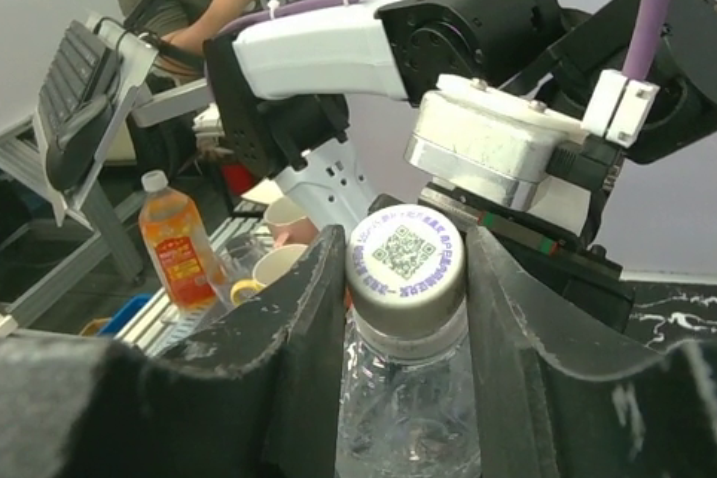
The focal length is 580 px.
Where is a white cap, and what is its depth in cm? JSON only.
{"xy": [403, 250], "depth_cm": 12.7}
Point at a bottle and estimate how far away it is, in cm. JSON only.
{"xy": [168, 221], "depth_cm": 80.1}
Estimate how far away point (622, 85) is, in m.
0.16
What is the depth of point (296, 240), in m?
0.78
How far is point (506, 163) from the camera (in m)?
0.17
